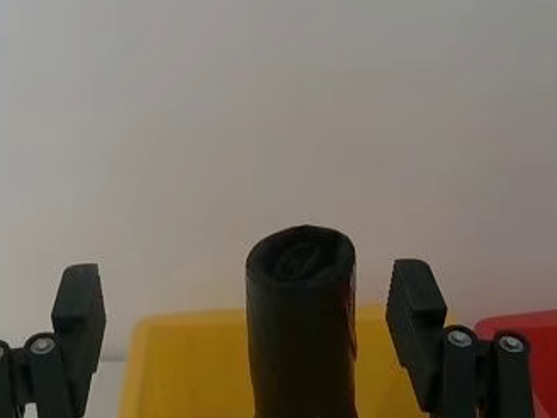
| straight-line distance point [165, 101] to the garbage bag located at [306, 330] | 21 centimeters. |
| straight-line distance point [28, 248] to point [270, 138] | 19 centimeters. |
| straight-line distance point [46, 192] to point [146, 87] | 10 centimeters. |
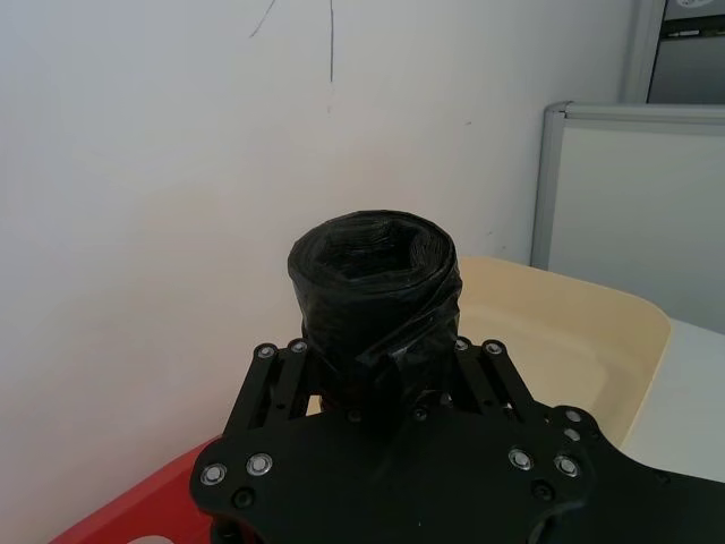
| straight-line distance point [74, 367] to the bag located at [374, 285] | 28 centimeters. |
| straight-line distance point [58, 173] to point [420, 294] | 26 centimeters. |
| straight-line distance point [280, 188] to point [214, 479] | 33 centimeters. |
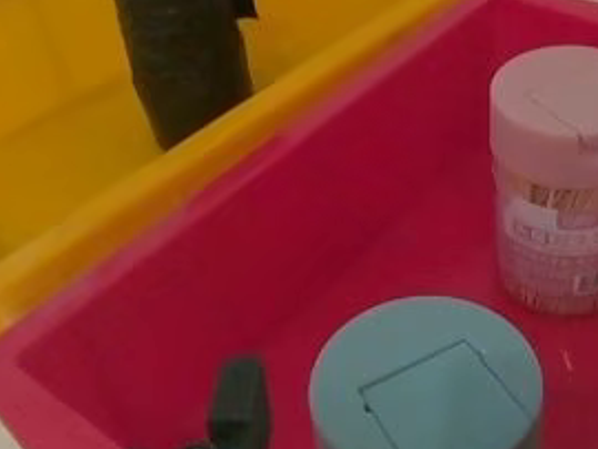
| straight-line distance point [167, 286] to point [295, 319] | 6 centimeters. |
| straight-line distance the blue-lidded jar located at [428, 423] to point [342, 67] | 16 centimeters. |
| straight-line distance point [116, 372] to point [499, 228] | 13 centimeters. |
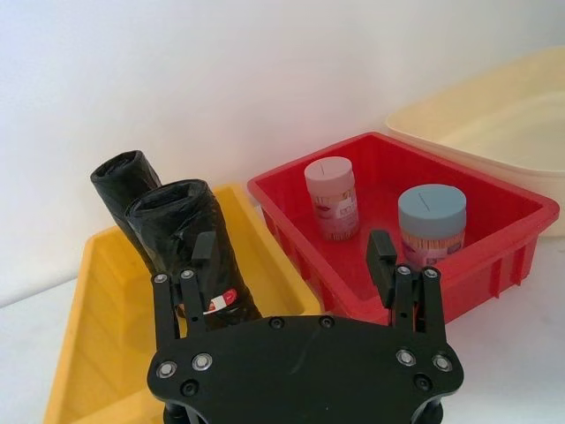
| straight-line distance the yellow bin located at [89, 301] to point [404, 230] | 30 centimeters. |
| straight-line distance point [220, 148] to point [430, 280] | 38 centimeters. |
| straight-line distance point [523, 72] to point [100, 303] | 71 centimeters. |
